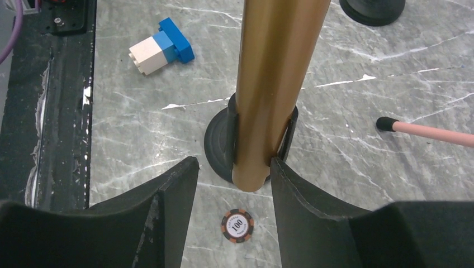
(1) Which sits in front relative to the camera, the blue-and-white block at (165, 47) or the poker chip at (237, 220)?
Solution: That's the poker chip.
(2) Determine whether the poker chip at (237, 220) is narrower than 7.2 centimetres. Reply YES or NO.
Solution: YES.
